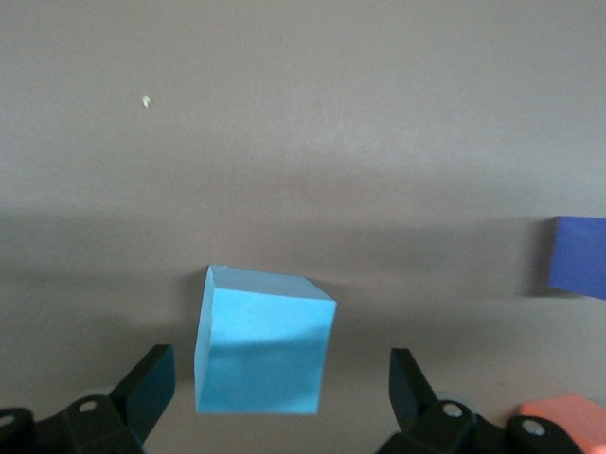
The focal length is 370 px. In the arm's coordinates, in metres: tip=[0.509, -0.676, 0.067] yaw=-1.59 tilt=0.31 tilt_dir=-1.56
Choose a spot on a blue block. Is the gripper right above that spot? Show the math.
Blue block: at (266, 341)
Going straight down, the gripper lands at: (282, 369)
Offset right in the picture ≈ -0.008 m
Offset up in the picture ≈ 0.016 m
Picture right, in the arm's axes = (cos(yaw), sin(yaw)) = (cos(-1.59), sin(-1.59)) = (-0.019, -1.000)
Picture up, in the arm's axes = (-sin(yaw), cos(yaw)) = (1.000, -0.019)
Move = offset right × picture right + offset up × picture up = -0.008 × (-0.019, -1.000) + 0.016 × (1.000, -0.019) = (0.016, 0.008) m
Goal = tip + move = (0.509, -0.676) + (0.016, 0.008) = (0.525, -0.668) m
Distance to move = √(0.016² + 0.008²) = 0.018 m
Lined up (within 0.02 m)? 0.018 < 0.02, so yes
